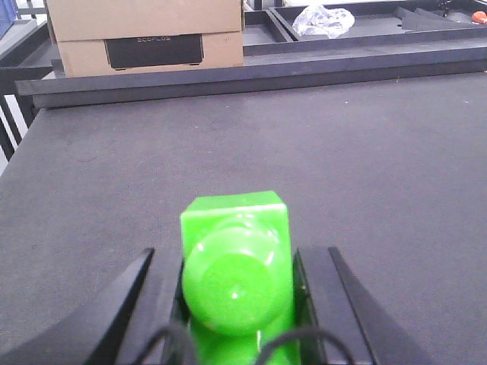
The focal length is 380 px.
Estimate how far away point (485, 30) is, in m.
1.40
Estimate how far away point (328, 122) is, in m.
0.90
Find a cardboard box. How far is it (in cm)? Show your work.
Location: (105, 37)
Edges: (55, 38), (242, 38)
Size in pixels = 242 − 55 = 187 px
Physical size ≈ 45.8 cm
Distance = focal length × physical size / size in pixels = 380 × 45.8 / 187 = 93.1 cm
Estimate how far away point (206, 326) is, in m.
0.10
